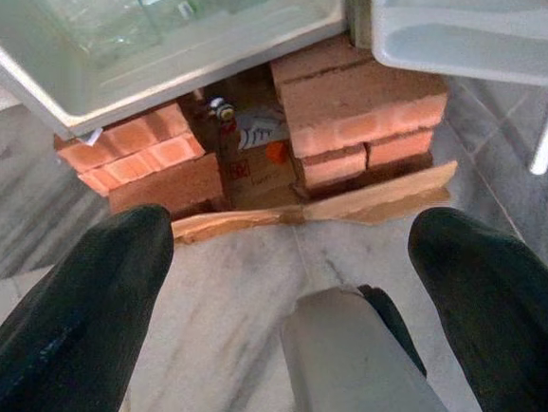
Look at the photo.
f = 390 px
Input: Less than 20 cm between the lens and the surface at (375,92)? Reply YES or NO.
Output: NO.
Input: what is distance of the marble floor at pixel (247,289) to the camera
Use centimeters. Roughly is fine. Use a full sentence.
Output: In this image, the depth of the marble floor at pixel (247,289) is roughly 61 cm.
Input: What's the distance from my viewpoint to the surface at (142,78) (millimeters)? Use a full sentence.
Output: Relative to the camera, the surface at (142,78) sits at a depth of 529 mm.
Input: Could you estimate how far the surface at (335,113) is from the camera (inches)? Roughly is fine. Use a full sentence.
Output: From the viewpoint of this photo, the surface at (335,113) is 19 in away.
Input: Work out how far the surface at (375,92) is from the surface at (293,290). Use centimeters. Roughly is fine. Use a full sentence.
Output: The direct distance between the surface at (375,92) and the surface at (293,290) works out to 31 cm.
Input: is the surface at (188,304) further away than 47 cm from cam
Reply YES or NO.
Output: YES.
